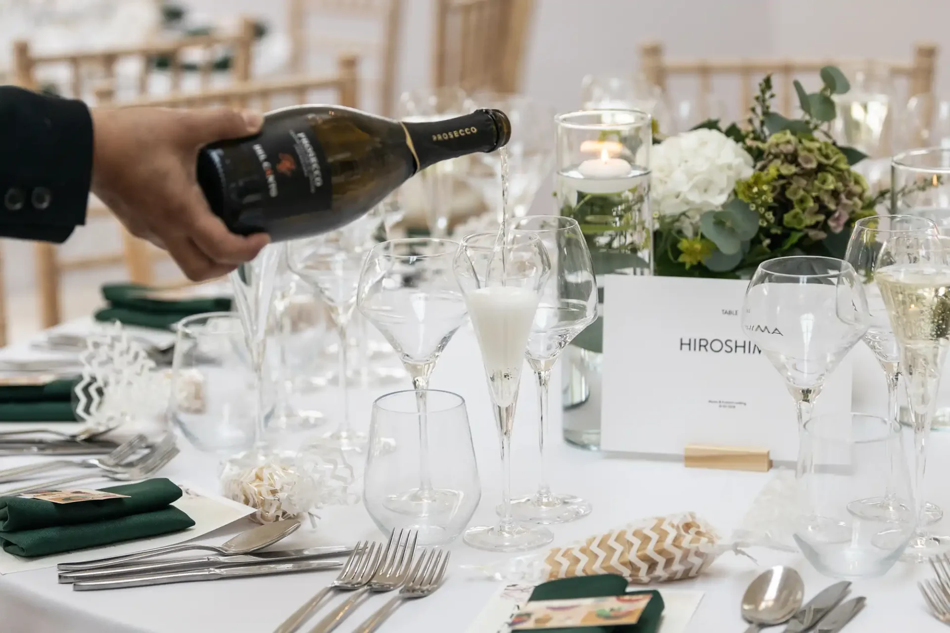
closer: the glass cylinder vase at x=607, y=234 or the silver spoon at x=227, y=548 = the silver spoon
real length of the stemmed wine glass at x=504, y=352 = 0.23 m
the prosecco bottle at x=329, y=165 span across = 0.09 m
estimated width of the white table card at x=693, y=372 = 0.21 m
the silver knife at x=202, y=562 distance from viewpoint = 1.22 m
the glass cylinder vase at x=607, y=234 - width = 0.08 m
